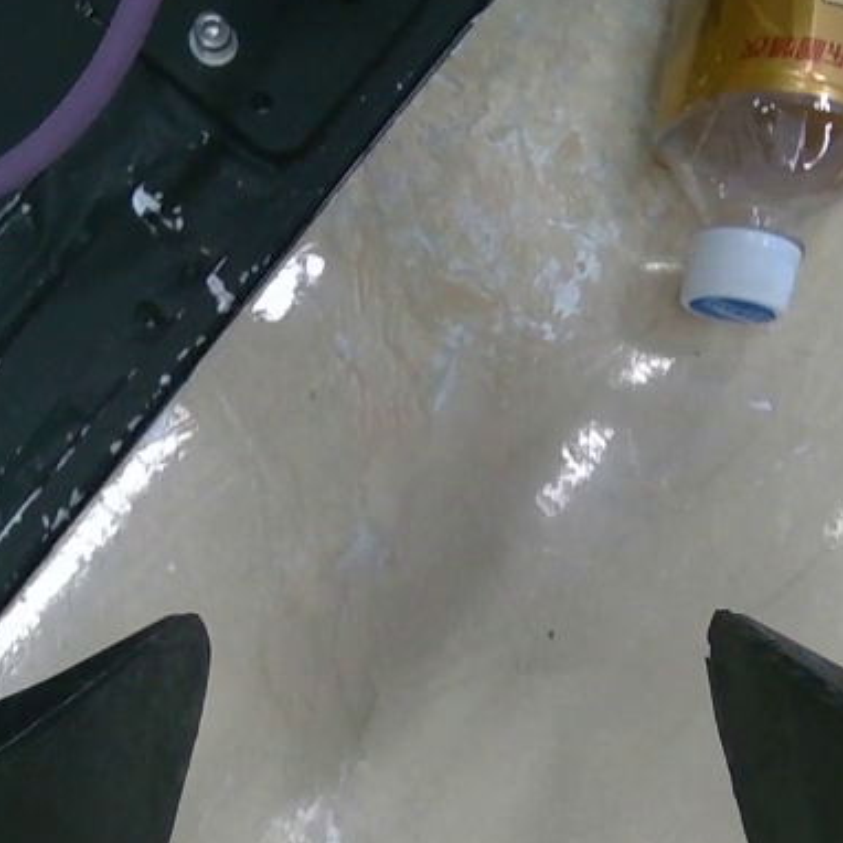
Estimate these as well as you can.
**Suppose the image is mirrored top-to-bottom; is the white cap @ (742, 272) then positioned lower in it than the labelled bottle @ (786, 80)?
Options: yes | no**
no

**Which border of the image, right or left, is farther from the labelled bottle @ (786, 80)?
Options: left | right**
left

